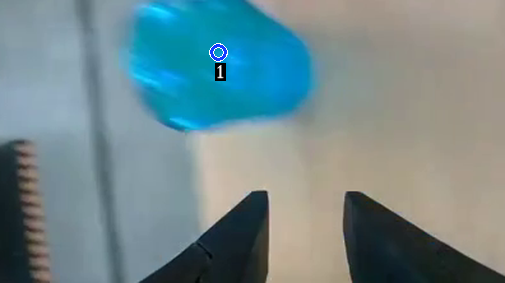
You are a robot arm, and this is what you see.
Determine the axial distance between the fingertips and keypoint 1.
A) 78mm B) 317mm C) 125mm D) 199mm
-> A)
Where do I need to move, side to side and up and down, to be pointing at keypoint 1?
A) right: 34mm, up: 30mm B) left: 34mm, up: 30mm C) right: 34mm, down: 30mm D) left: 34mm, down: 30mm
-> B)
